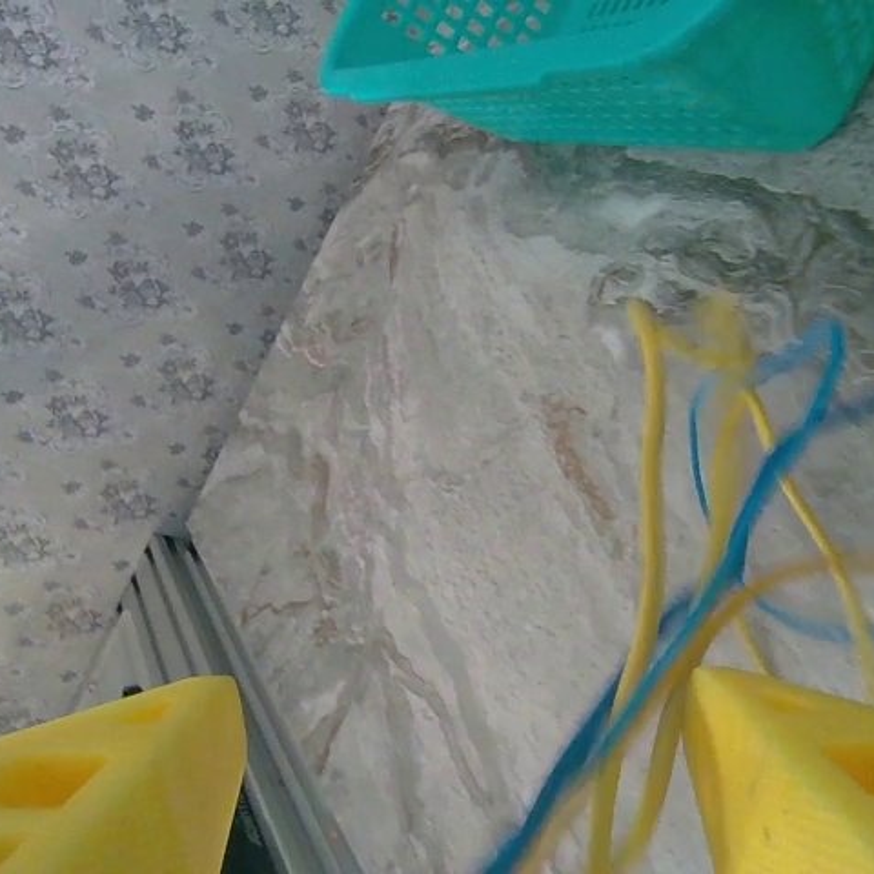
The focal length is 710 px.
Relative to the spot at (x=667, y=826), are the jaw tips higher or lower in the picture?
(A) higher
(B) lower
A
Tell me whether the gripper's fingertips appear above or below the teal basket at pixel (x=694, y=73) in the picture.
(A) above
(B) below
B
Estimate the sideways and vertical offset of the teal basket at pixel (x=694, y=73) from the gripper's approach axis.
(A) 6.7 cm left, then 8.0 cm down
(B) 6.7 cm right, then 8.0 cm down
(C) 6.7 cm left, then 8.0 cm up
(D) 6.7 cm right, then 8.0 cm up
D
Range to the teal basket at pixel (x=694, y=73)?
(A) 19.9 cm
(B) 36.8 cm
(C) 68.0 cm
A
